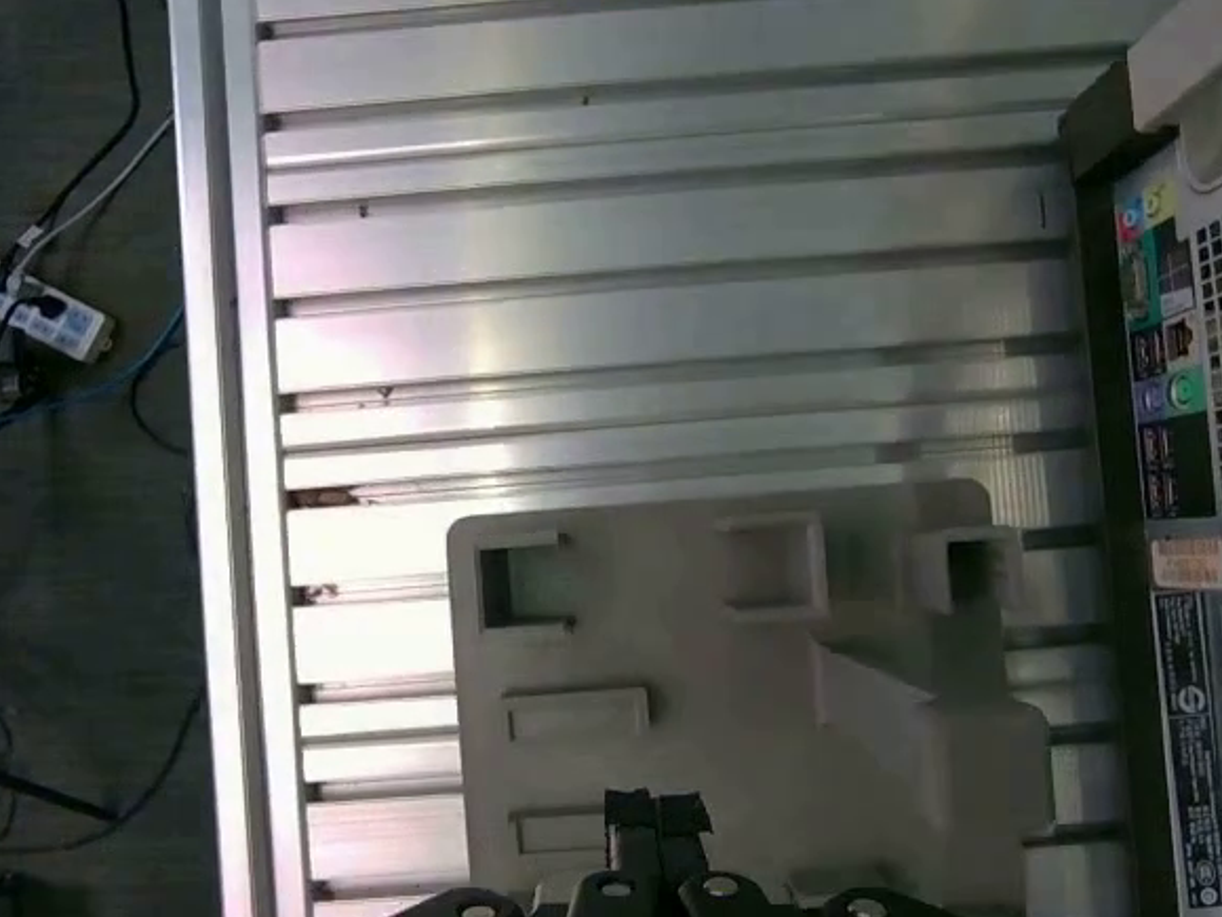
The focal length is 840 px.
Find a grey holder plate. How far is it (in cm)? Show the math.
Location: (774, 692)
Edges: (461, 731), (1018, 697)
Span in pixels = sqrt((1018 - 461)^2 + (731 - 697)^2) = 558 px
Real span: about 22.2 cm
Distance from the camera = focal length * real span / span in pixels = 840 * 22.2 / 558 = 33.4 cm
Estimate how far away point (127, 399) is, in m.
1.182
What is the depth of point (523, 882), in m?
0.321
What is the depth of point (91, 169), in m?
1.196
